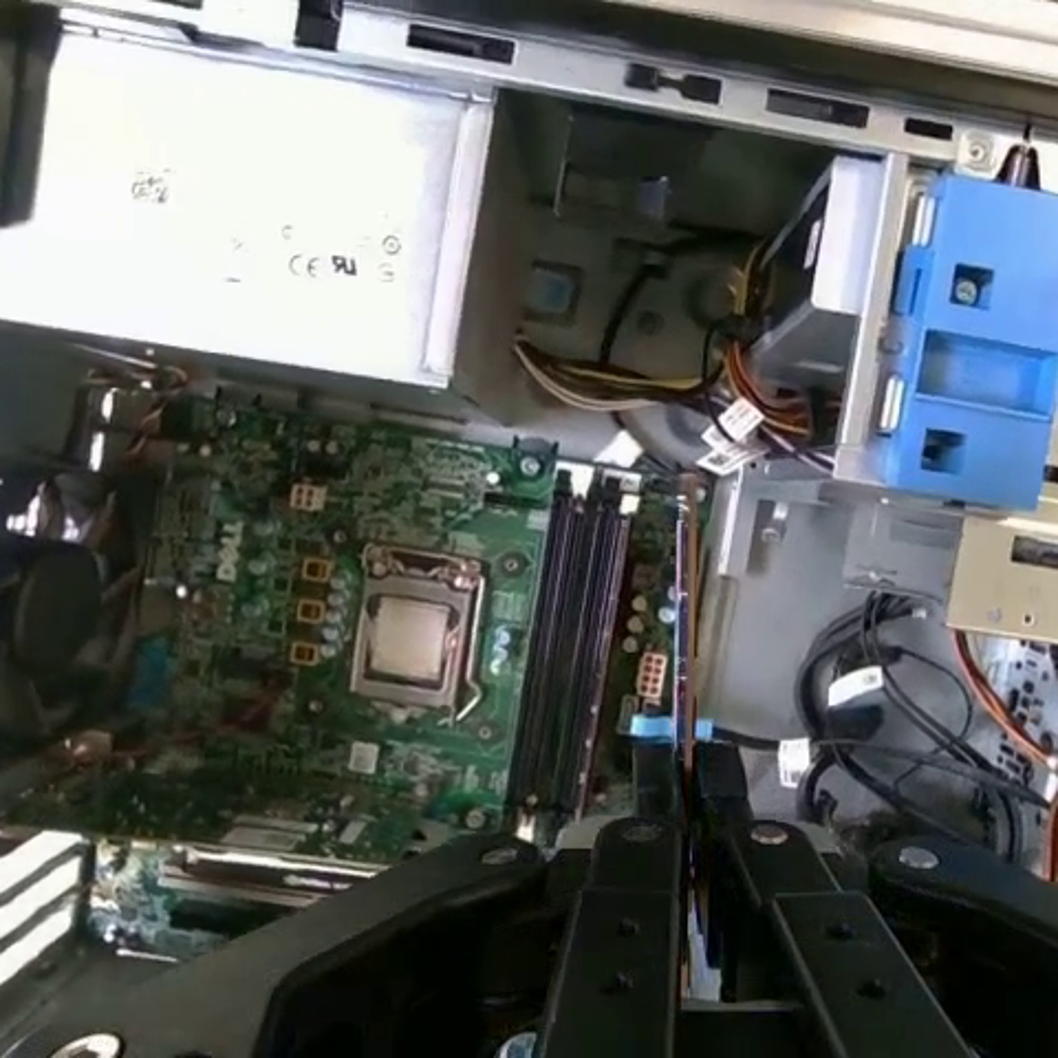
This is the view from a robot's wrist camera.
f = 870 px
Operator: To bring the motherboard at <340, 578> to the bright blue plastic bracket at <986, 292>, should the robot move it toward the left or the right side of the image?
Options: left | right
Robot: right
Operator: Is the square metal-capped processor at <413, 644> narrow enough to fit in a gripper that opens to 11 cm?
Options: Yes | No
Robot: Yes
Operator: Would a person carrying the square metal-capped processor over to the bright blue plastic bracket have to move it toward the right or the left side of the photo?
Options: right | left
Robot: right
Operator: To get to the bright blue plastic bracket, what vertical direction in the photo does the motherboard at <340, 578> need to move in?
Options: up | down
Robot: up
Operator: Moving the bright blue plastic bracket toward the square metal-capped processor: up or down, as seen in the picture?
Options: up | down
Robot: down
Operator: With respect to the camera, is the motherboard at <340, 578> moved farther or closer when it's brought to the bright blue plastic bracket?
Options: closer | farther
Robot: closer
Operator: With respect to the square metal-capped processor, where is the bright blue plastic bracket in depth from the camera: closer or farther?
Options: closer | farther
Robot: closer
